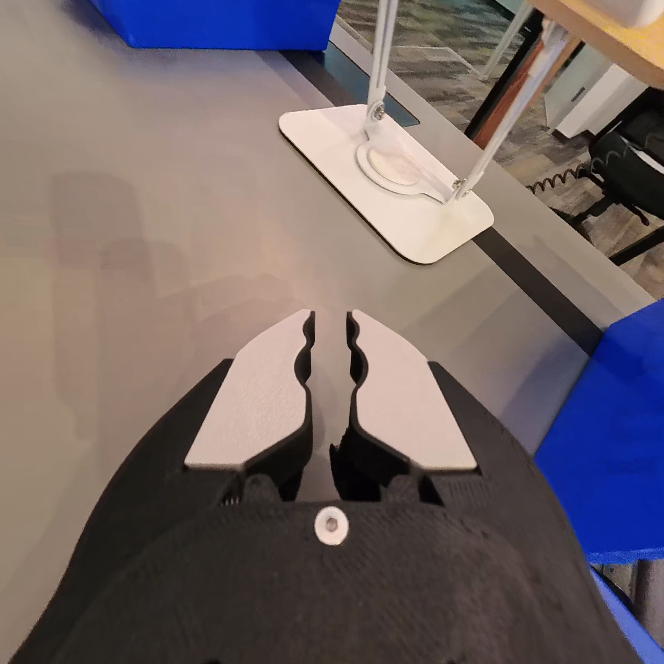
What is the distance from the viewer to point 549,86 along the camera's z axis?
10.969ft

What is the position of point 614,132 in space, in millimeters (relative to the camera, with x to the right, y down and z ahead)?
(1435, -1013, 1418)

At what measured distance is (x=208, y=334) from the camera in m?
0.17

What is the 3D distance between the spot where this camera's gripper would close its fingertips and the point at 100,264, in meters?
0.15

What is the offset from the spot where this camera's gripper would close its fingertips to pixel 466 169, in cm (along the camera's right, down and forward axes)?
(17.6, -20.3, 21.9)

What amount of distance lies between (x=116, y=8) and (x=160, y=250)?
10.39 inches

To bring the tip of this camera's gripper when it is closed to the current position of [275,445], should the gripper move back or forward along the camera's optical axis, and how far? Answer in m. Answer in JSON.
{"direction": "back", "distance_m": 0.077}

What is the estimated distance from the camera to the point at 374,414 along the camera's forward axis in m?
0.07

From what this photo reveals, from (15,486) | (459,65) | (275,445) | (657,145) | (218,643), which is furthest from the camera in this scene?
(459,65)

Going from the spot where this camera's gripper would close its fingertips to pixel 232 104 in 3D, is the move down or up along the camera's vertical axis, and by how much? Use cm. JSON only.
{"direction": "up", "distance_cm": 22.5}

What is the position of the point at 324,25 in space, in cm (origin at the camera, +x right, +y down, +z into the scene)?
(-1.0, -41.5, 37.7)

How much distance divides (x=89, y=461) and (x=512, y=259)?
1.226 ft

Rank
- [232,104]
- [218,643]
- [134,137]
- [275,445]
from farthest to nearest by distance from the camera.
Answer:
1. [232,104]
2. [134,137]
3. [275,445]
4. [218,643]

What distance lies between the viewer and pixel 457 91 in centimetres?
264.8

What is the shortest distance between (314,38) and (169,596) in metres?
0.56

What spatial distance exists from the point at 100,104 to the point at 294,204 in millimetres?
180

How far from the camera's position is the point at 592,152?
142.0cm

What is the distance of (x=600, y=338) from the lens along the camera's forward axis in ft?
0.91

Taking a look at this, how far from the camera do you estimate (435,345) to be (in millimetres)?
216

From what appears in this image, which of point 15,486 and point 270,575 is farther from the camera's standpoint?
point 15,486

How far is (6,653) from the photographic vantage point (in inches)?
3.89

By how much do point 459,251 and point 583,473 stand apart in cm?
20.6

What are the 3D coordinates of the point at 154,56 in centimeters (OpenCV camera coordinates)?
(-18.2, -28.3, 28.7)

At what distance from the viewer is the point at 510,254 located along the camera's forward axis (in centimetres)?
30.2

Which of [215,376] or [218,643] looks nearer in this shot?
[218,643]

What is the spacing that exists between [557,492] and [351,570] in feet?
0.53

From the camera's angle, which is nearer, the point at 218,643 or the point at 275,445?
the point at 218,643
